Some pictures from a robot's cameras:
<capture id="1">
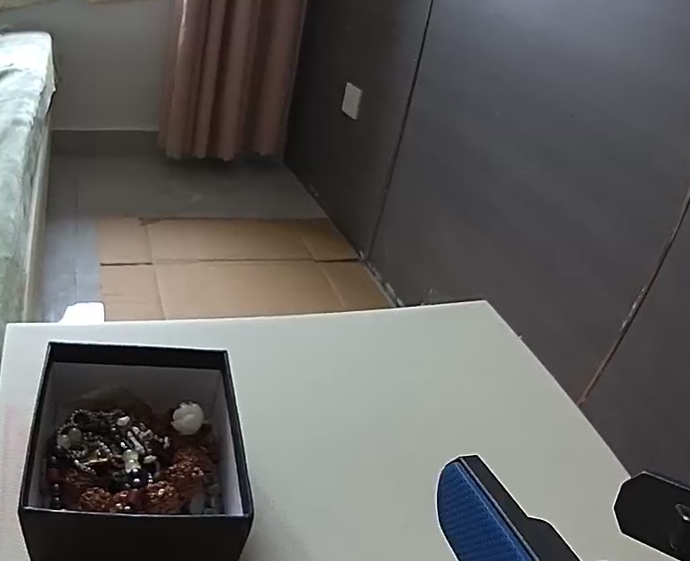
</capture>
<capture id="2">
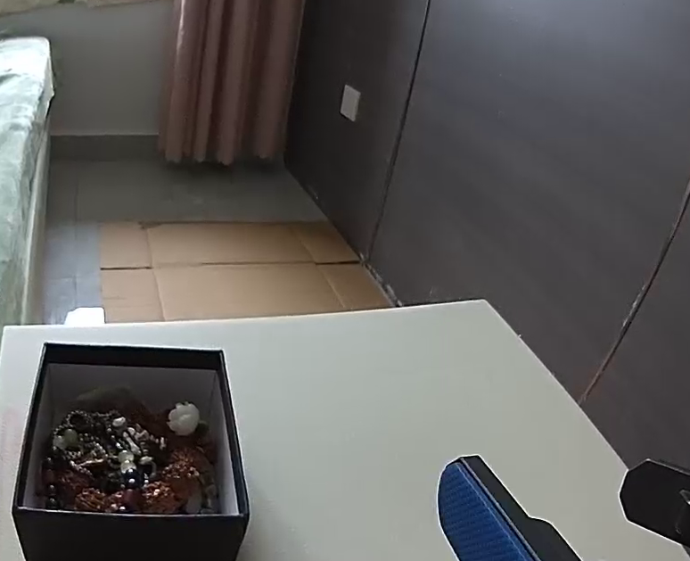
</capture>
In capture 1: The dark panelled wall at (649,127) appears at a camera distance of 691 mm.
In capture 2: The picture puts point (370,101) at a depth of 1389 mm.
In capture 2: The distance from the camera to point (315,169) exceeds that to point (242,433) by 1387 mm.
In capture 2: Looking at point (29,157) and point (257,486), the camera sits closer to point (257,486).
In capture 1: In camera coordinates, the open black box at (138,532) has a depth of 204 mm.
